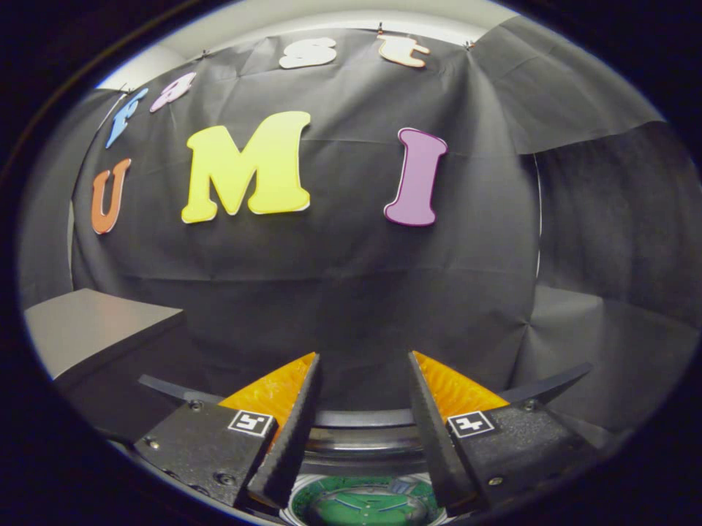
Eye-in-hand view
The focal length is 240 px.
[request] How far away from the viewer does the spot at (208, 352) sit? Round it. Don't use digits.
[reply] forty-nine centimetres
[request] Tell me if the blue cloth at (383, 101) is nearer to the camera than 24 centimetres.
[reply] can't see any blue cloth
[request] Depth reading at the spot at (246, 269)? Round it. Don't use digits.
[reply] forty-seven centimetres
